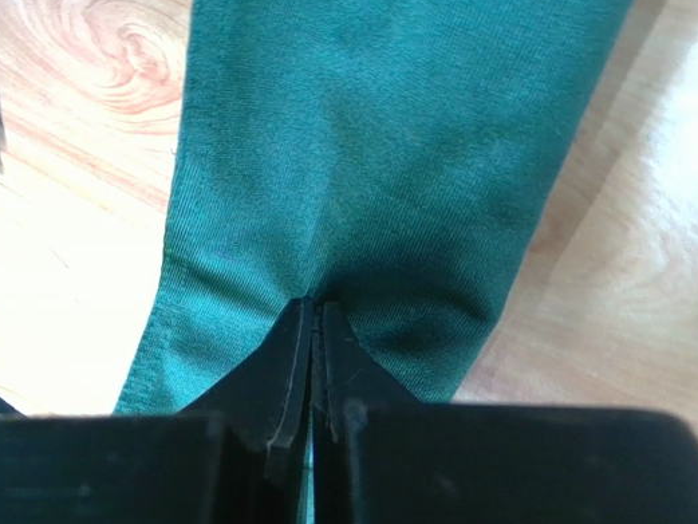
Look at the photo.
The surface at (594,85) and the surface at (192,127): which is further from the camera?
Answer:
The surface at (192,127).
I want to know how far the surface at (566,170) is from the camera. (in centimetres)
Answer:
12.2 cm.
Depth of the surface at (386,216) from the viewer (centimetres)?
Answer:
13.4 cm.
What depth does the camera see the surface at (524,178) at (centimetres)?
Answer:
12.2 cm.
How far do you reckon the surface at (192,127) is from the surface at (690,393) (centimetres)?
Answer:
13.3 cm.
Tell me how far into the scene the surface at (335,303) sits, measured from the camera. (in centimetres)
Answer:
14.3 cm.
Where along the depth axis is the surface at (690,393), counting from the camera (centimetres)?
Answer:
13.0 cm.
